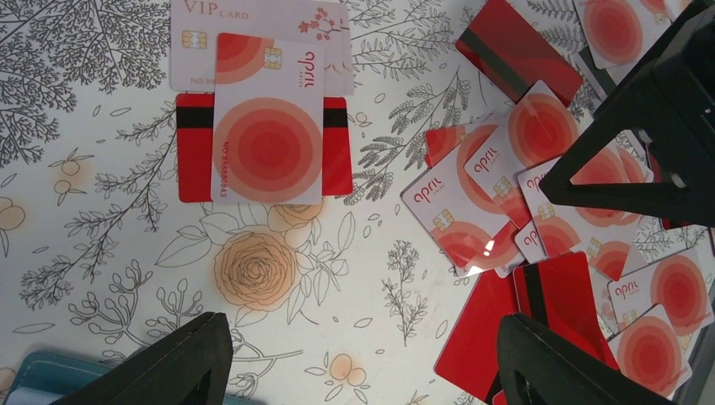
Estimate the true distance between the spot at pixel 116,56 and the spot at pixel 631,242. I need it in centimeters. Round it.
32 cm
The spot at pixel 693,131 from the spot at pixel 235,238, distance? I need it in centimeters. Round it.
19 cm
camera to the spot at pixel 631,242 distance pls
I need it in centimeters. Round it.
24 cm
